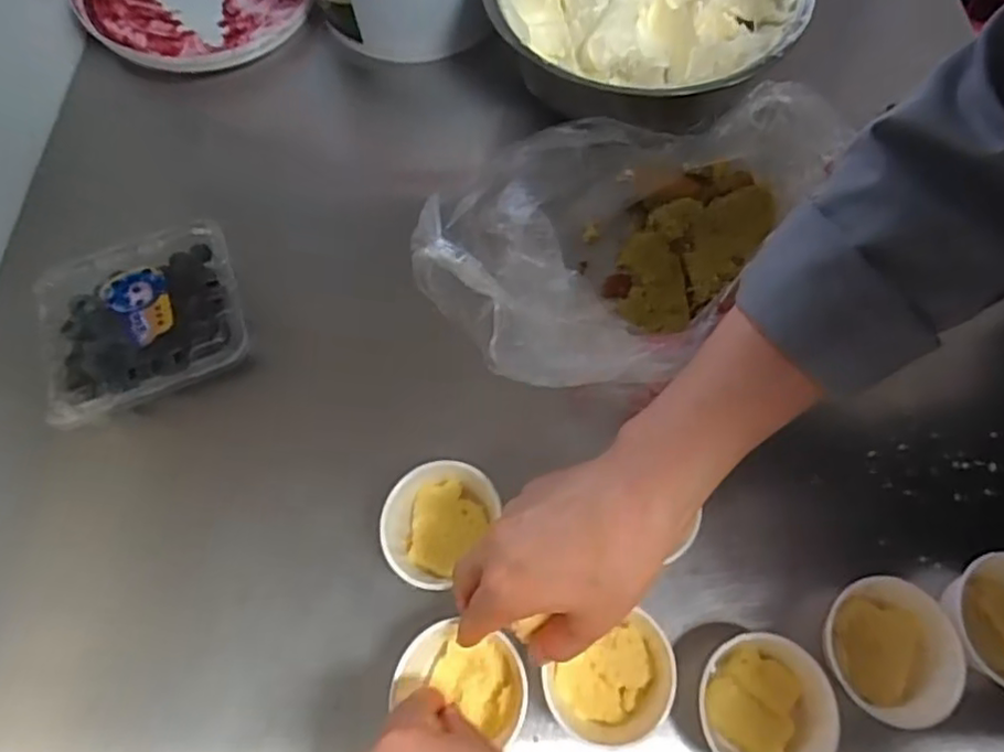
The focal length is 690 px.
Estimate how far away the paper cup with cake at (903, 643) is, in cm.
36.6
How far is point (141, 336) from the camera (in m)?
0.448
